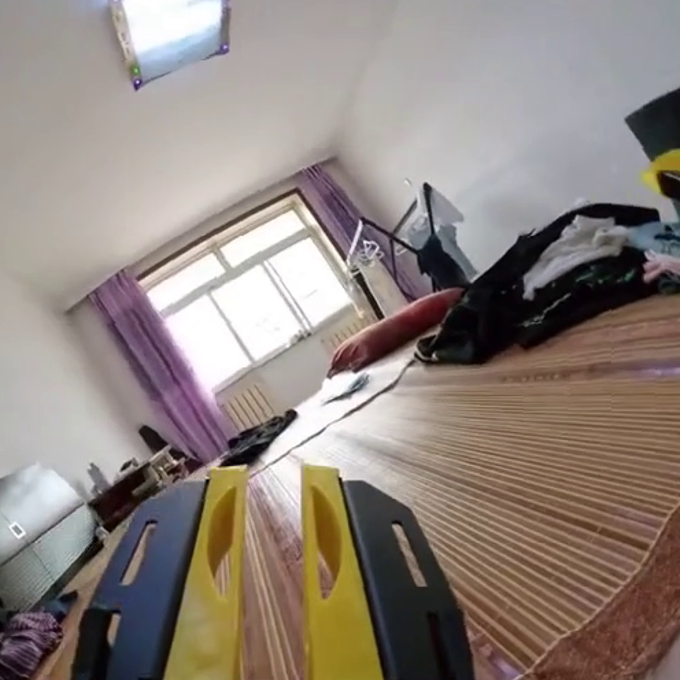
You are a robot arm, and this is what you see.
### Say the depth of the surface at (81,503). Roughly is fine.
Estimated at 186 cm.

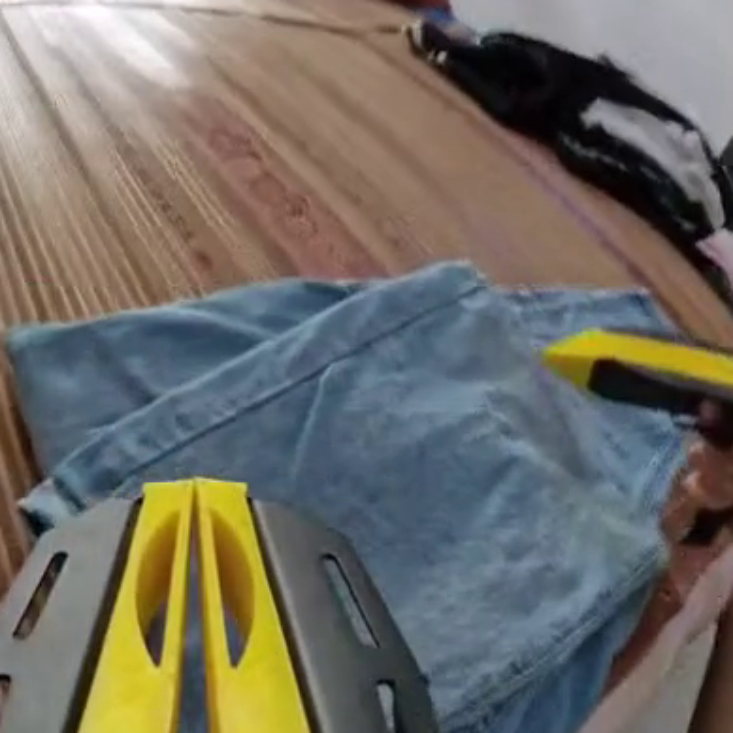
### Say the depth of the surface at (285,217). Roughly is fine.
Estimated at 50 cm.

